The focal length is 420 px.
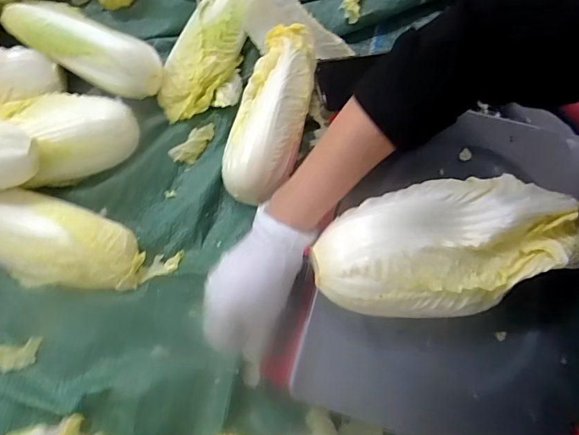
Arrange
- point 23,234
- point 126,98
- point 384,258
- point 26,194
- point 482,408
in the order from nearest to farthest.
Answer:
point 384,258 → point 482,408 → point 23,234 → point 26,194 → point 126,98

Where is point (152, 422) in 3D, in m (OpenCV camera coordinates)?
(-0.135, 0.200, 0.420)

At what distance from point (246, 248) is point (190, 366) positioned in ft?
0.554

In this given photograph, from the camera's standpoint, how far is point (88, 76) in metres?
0.470

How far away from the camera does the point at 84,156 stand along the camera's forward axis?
461mm

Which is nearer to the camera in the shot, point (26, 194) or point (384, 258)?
point (384, 258)

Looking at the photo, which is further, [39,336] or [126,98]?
[126,98]

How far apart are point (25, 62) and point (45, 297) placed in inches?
10.76

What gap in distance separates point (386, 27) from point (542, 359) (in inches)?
16.76

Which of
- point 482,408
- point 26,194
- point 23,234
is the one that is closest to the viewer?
point 482,408

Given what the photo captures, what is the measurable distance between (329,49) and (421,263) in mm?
341

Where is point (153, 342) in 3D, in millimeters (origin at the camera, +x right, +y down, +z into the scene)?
(-141, 129, 439)

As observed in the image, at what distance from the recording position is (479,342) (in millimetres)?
360

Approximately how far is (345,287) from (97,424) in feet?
0.937

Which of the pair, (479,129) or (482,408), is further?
(479,129)

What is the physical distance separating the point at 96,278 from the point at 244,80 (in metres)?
0.290

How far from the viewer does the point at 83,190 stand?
18.99 inches

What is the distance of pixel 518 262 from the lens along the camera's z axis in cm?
32.3

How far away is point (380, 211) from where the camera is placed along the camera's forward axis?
0.327 meters

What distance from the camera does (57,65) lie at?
48.0 cm

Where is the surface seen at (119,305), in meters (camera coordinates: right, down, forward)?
(-0.179, 0.092, 0.441)

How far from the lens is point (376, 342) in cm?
35.6

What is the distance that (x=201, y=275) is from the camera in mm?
451
